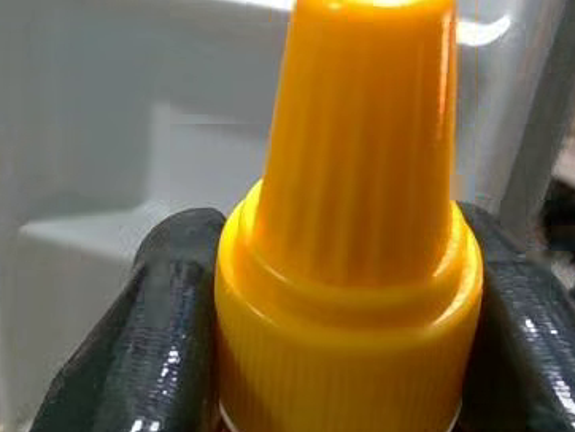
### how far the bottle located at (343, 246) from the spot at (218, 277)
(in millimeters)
around 16 millimeters

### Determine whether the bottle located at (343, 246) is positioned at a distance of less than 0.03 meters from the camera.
no

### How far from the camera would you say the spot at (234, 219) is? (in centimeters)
around 7.1 centimeters

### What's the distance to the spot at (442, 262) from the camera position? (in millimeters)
around 66 millimeters

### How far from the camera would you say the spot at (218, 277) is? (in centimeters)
around 7.0 centimeters

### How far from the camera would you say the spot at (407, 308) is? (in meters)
around 0.063 meters

